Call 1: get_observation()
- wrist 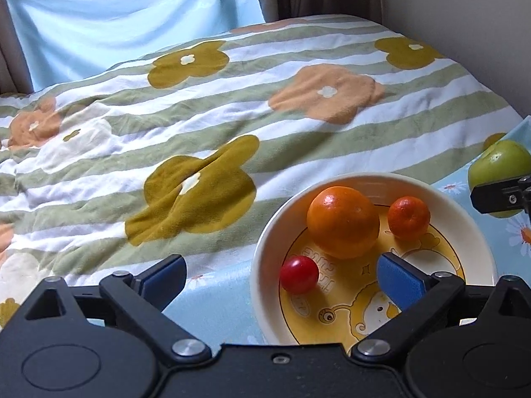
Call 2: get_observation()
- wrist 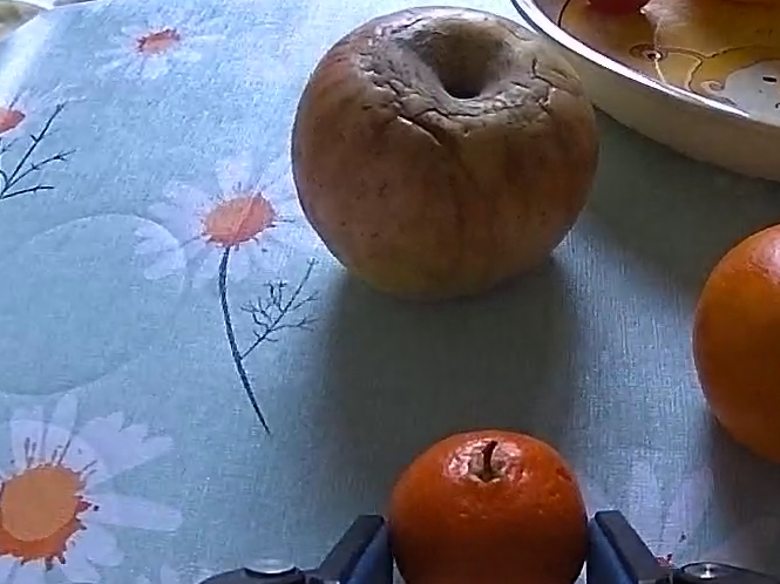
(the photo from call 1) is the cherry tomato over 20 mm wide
yes
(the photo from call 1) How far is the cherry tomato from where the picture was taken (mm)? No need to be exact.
229 mm
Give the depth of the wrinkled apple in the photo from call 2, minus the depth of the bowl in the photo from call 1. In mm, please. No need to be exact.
-106 mm
